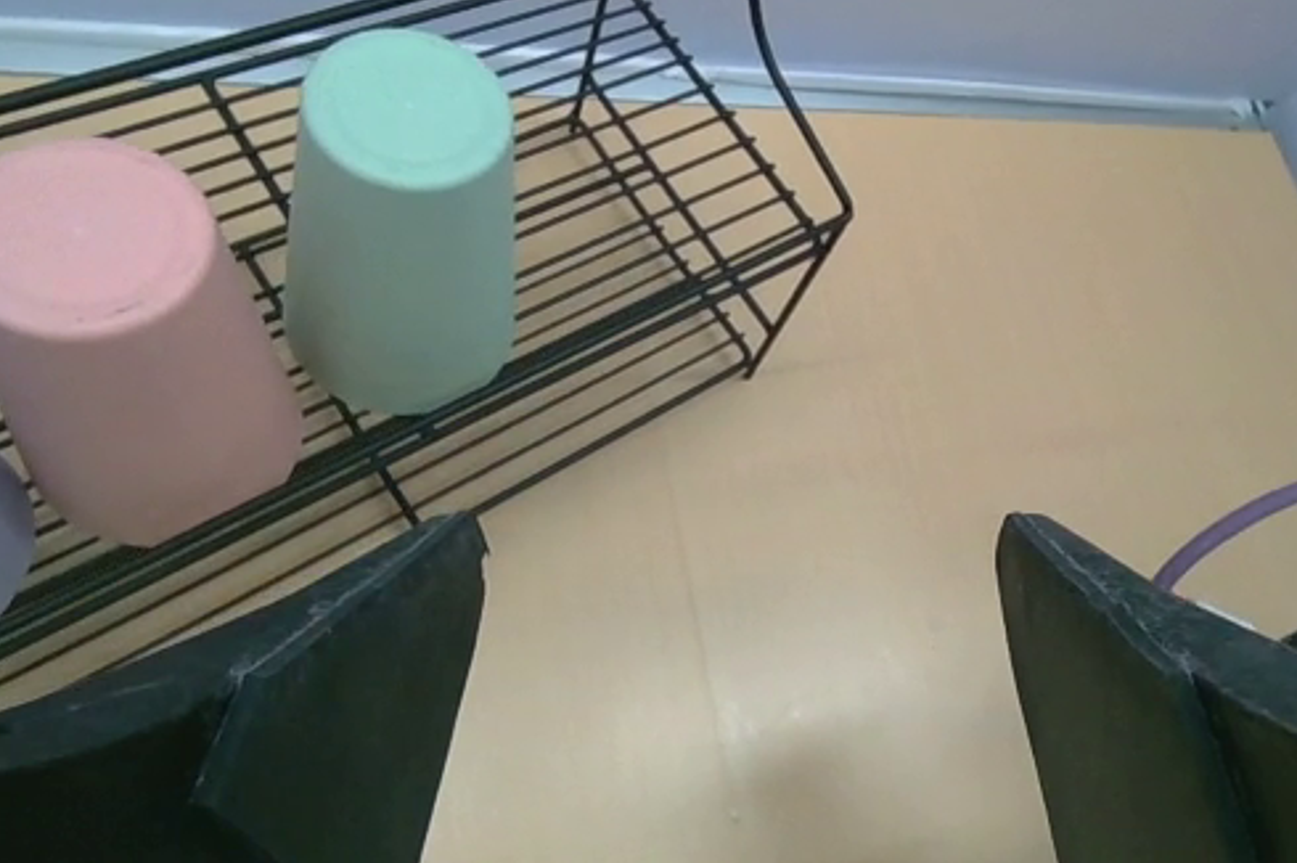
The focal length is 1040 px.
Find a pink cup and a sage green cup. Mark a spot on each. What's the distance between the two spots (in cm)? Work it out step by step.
Pink cup: pixel (117, 332), depth ≈ 25.1 cm
Sage green cup: pixel (398, 271), depth ≈ 32.3 cm
Offset in the image plane ≈ 4.9 cm
Depth offset = 32.3 - 25.1 = 7.2 cm
Distance = sqrt(offset in the image plane^2 + depth offset^2) = sqrt(4.9^2 + 7.2^2) = 8.7 cm
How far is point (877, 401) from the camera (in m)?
0.645
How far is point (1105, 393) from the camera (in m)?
0.711
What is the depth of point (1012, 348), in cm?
70.0
